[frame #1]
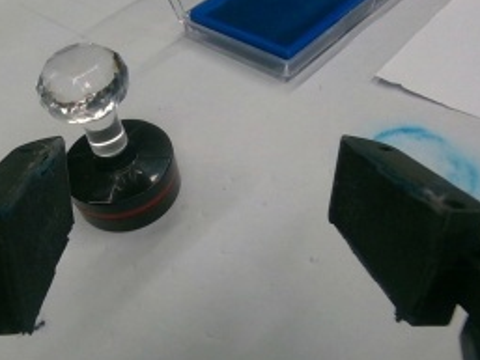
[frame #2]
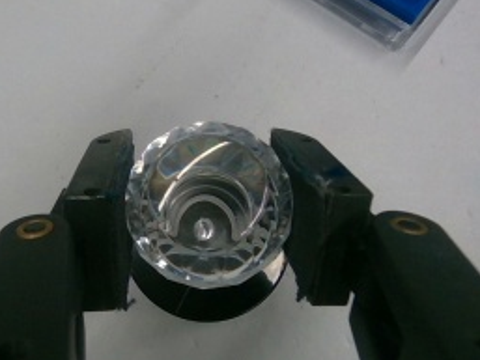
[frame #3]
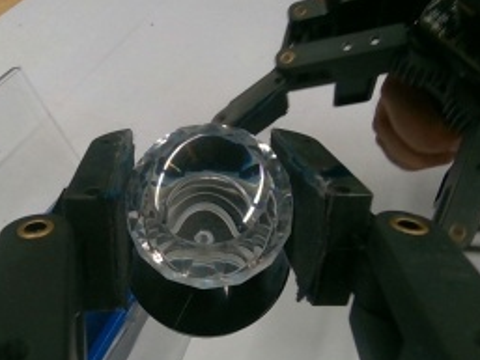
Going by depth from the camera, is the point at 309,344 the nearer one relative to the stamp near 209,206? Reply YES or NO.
NO

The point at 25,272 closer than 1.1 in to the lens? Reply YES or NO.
NO

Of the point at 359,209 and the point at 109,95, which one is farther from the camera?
The point at 109,95

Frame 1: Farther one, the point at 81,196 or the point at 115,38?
The point at 115,38

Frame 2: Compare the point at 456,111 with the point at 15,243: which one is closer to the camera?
The point at 15,243

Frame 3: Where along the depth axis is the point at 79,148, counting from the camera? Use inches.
Roughly 12.3 in

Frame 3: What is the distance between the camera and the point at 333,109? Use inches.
Roughly 14.8 in

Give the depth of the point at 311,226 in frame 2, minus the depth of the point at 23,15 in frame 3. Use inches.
-13.3 in

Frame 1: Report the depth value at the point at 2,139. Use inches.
Roughly 8.8 in

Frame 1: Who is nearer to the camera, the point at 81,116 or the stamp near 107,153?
The point at 81,116

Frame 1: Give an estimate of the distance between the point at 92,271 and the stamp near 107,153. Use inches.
Roughly 2.0 in

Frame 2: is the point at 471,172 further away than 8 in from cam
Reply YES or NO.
NO

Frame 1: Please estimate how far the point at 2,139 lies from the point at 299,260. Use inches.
Roughly 7.2 in

